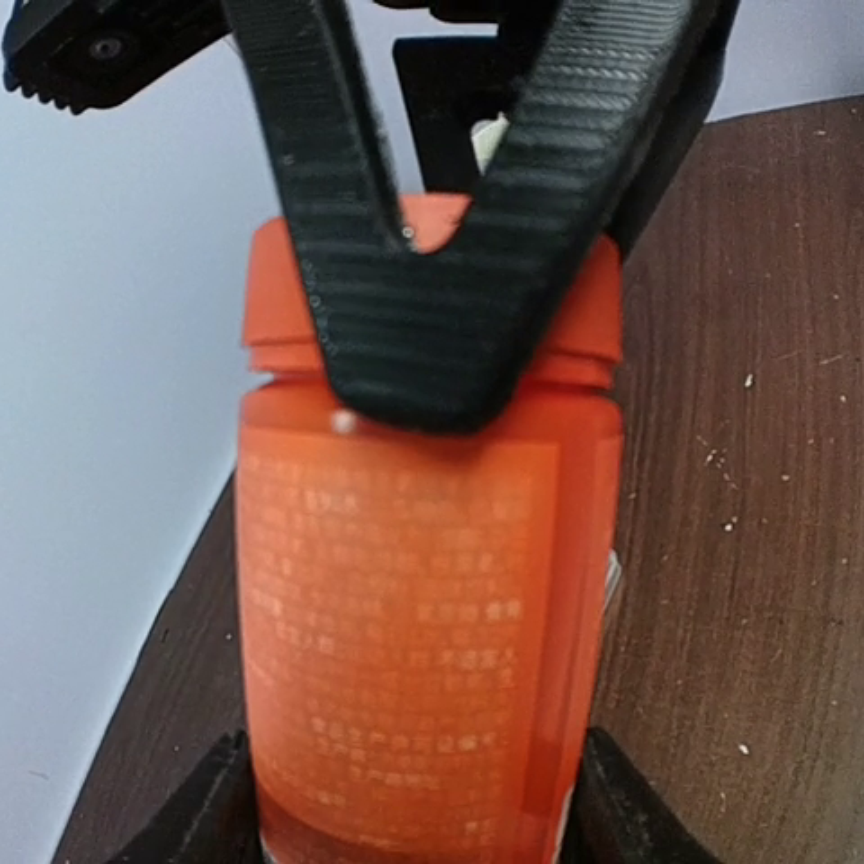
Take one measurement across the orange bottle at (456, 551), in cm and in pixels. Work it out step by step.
Actual span ≈ 4.7 cm
Endpoints: (238, 540), (605, 560)
Apparent span = sqrt((605 - 238)^2 + (560 - 540)^2) = 368 px
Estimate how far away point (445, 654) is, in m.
0.06
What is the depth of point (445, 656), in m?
0.06
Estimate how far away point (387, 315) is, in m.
0.06
